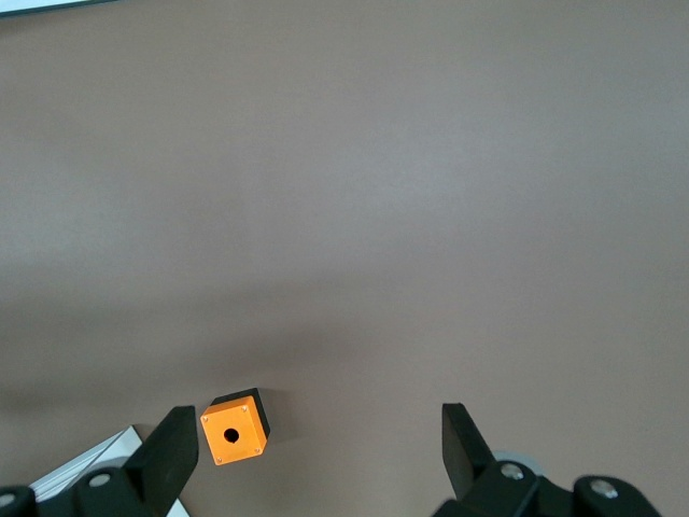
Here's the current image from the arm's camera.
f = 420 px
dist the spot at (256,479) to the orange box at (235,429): 5.3 inches
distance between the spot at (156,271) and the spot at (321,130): 12.9 inches
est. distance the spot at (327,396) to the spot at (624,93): 24.6 inches
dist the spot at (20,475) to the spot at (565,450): 34.5 inches
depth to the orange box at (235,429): 23.3 inches
